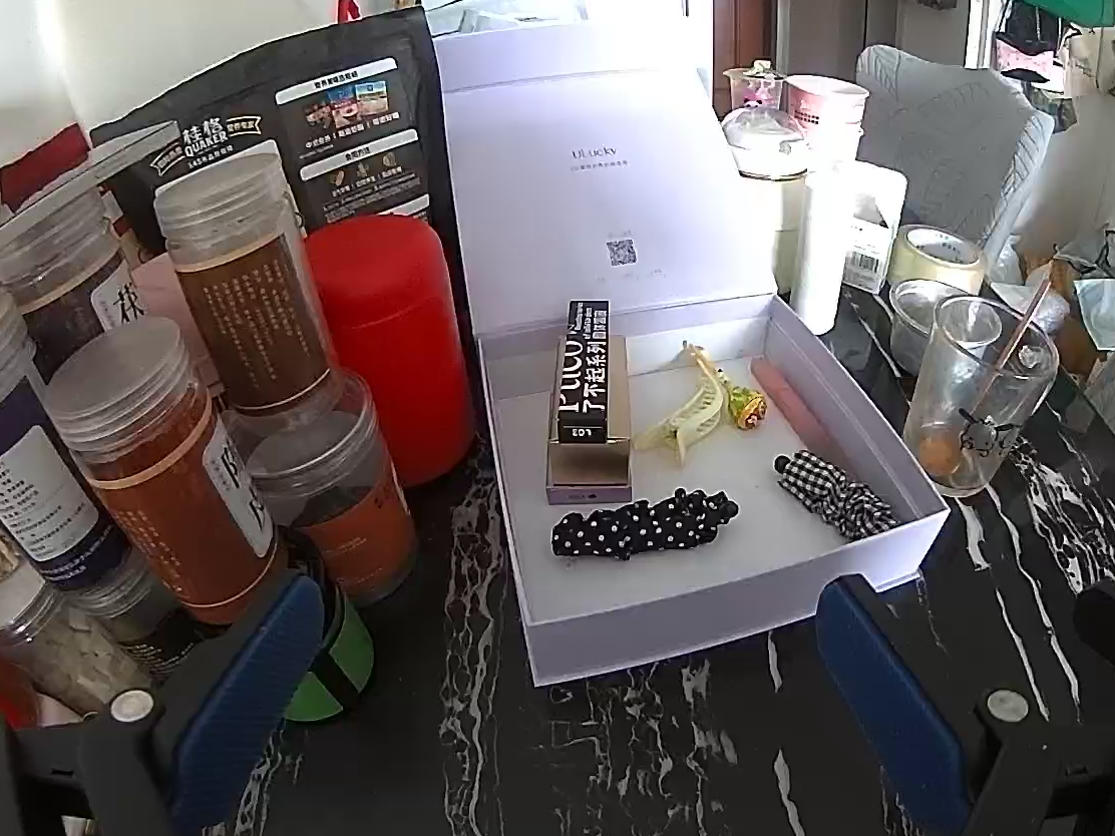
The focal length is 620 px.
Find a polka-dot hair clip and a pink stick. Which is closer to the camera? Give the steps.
Polka-dot hair clip: at (643, 522), depth ≈ 32.2 cm
Pink stick: at (793, 402), depth ≈ 40.1 cm
Comparison: 32.2 < 40.1
Closer: polka-dot hair clip
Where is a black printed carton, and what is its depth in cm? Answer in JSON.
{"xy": [588, 372], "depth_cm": 33.9}
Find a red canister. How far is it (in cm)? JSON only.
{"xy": [387, 342], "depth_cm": 31.2}
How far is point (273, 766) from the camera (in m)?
0.241
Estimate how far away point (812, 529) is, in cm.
33.3
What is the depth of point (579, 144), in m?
0.448
